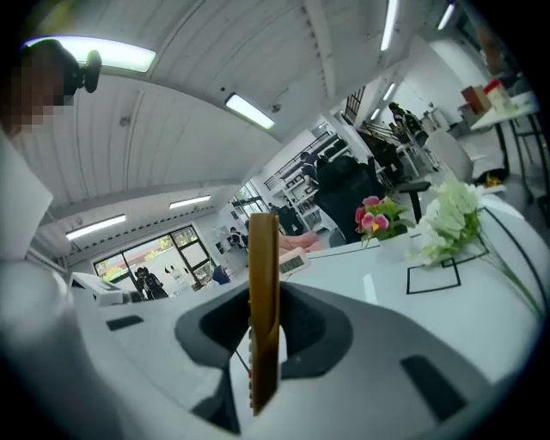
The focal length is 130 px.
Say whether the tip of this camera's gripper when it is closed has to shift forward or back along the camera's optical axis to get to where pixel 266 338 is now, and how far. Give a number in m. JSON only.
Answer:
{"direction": "back", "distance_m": 0.034}

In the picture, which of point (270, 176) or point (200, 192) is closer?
point (200, 192)

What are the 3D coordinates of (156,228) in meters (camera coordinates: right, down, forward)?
(-3.475, 0.267, 3.294)

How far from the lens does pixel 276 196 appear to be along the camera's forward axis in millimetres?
4221

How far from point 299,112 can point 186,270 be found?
558.8cm

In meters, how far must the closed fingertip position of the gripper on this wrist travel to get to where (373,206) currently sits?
0.257

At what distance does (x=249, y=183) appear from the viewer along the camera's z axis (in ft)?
14.262

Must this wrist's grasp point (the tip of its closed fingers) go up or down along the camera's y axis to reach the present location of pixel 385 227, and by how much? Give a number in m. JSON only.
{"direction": "up", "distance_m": 0.039}

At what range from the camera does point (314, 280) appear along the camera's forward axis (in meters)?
0.368

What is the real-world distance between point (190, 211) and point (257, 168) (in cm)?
279.9

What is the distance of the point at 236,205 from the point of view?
444.1 cm

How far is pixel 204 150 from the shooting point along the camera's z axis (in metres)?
2.200

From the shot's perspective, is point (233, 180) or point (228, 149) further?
point (233, 180)

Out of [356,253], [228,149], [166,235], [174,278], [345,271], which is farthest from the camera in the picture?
[166,235]

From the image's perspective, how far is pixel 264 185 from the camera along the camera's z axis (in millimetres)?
4262

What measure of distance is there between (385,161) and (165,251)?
6.210m

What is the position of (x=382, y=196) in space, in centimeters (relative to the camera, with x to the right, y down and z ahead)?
(82.5, -16.8, 75.7)

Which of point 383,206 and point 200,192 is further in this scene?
point 200,192

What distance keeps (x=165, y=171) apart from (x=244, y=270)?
3726mm

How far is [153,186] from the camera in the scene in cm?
207.3

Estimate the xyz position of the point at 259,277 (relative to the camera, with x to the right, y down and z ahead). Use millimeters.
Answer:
(-6, 35, 74)

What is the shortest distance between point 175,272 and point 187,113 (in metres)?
3.733

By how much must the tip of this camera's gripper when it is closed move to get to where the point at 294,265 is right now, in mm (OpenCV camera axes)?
(106, 129, 380)

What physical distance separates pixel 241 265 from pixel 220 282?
189.9cm

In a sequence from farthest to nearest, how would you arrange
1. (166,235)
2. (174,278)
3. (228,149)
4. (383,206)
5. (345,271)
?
(166,235) > (174,278) > (228,149) > (345,271) > (383,206)

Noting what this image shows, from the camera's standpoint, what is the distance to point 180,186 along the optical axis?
8.639ft

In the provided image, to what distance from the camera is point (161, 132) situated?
129.0 centimetres
